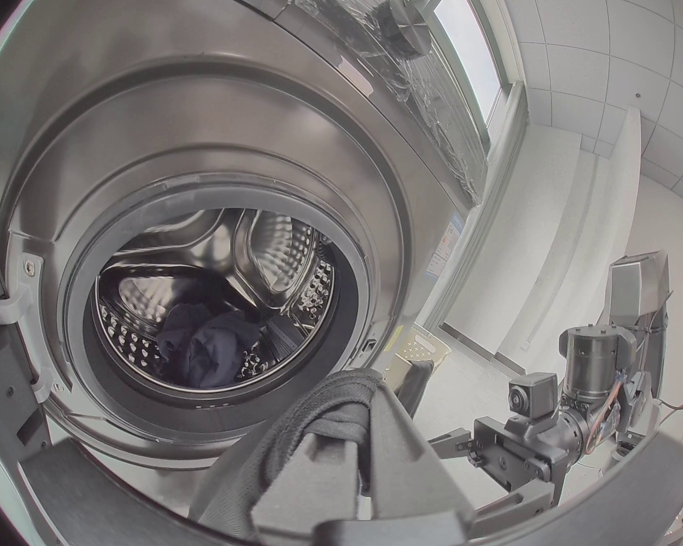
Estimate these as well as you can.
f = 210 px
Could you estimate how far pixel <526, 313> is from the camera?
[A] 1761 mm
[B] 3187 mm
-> A
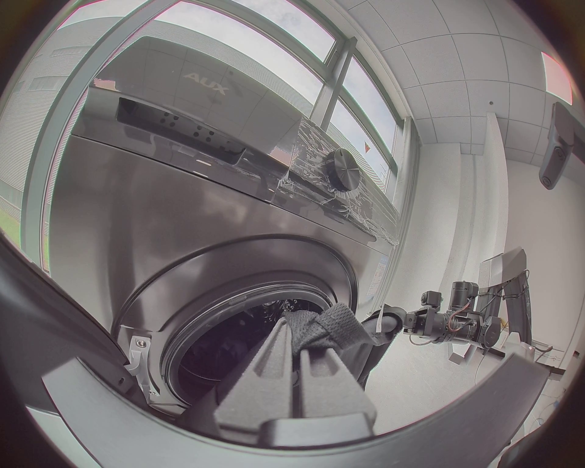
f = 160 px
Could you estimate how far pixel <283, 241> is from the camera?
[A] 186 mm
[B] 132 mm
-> A
